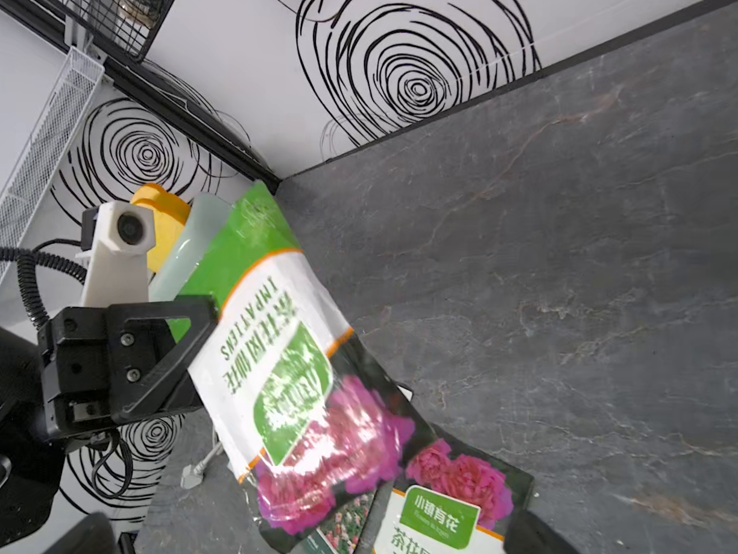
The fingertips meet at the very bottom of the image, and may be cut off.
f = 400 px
### How far from the tips of my gripper is the flower-field packet at pixel [322, 431]? Measure in cm. No need to be exact. Say it as you would aloud.
eight centimetres

